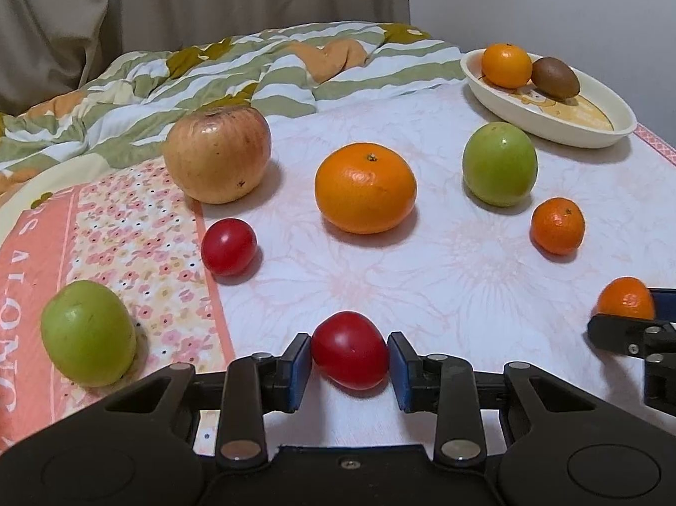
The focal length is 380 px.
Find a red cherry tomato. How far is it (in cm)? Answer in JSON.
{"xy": [349, 350], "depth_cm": 14.0}
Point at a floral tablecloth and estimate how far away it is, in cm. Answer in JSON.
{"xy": [451, 269], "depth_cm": 20.4}
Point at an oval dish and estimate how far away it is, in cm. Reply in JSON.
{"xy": [577, 136], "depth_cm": 26.4}
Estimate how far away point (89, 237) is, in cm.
22.4
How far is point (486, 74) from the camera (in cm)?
35.3
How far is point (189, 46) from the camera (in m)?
1.12
